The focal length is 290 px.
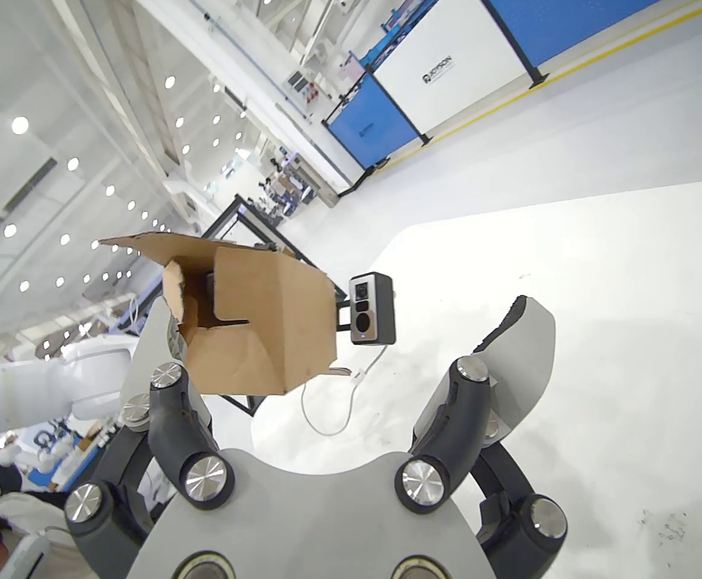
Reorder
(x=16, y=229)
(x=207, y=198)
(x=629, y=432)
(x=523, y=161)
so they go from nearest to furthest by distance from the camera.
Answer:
(x=629, y=432)
(x=523, y=161)
(x=16, y=229)
(x=207, y=198)

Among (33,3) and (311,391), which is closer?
(311,391)

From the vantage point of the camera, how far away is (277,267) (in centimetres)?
16.2

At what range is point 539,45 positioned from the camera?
2223 millimetres

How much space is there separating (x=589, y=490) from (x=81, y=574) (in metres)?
1.07

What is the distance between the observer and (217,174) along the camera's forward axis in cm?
522.9

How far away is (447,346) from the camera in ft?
1.28

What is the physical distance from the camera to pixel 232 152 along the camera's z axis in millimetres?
5198

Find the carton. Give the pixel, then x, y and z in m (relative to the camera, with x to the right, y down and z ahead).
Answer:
(252,320), at (-0.056, 0.017, 0.158)

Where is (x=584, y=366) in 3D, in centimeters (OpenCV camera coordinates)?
(20.2, 6.8, 25.9)

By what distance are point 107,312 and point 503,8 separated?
6.75 metres

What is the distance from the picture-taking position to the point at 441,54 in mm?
2718

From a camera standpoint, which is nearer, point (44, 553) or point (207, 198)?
point (44, 553)

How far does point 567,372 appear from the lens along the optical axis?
0.872 ft

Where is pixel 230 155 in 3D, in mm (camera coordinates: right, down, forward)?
(-2311, -2499, 5208)

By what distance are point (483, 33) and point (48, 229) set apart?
230.21 inches

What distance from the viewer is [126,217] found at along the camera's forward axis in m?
4.97

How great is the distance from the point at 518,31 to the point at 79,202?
576.8cm
